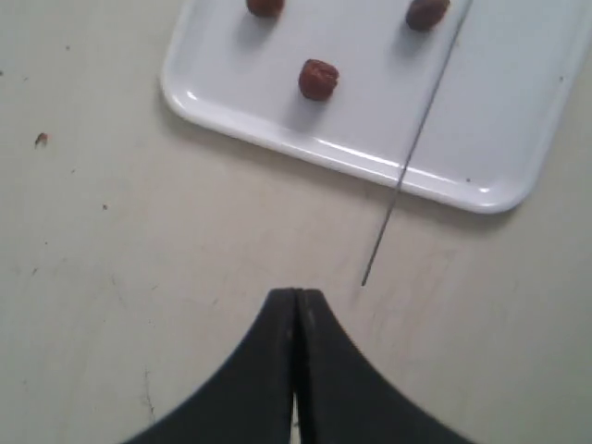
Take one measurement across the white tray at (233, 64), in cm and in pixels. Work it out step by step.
Physical size ≈ 17.9 cm
Opposite edges: (180, 15), (430, 93)
Size in the image = √((430 - 180)² + (93 - 15)²) = 262 px
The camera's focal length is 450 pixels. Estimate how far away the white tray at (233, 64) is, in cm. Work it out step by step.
Distance from the camera = focal length × physical size / size in the image = 450 × 17.9 / 262 = 30.7 cm
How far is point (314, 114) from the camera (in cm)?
31.4
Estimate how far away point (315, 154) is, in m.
0.309
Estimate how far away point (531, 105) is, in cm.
30.2
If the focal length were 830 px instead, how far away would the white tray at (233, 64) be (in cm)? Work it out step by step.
Distance from the camera = focal length × physical size / size in the image = 830 × 17.9 / 262 = 56.7 cm
